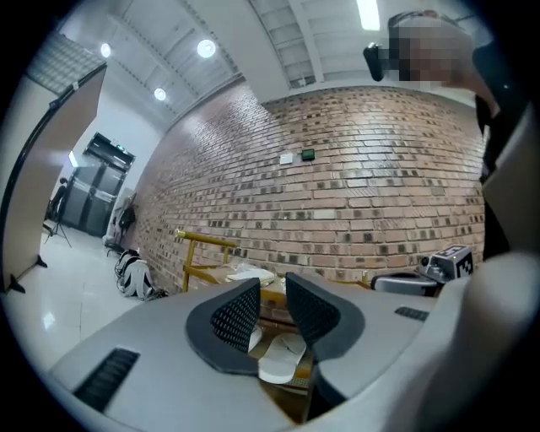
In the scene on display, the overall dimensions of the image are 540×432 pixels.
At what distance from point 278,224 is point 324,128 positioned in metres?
0.818

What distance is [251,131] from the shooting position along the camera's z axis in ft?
3.857

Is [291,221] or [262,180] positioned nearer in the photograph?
[291,221]

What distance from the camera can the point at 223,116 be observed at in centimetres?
168.7

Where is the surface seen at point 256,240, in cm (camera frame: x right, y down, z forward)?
(-8.5, 16.5, 74.6)

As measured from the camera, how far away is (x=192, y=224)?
3.423 ft

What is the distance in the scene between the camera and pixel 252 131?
1.172 m

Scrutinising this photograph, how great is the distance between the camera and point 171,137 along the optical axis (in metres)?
2.969

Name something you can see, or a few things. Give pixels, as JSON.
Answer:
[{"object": "white slipper", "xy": [283, 358]}]

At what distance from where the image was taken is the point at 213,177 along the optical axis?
114.8 centimetres

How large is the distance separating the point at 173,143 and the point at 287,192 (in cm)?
351.4

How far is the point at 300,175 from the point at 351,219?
0.400 metres

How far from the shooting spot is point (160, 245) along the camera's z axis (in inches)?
47.13

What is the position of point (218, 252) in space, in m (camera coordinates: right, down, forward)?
(-0.363, 0.274, 0.826)

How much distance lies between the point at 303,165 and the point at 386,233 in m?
0.619

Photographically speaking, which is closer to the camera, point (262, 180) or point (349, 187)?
point (349, 187)

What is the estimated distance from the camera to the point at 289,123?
3.283ft

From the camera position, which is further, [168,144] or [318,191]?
[168,144]
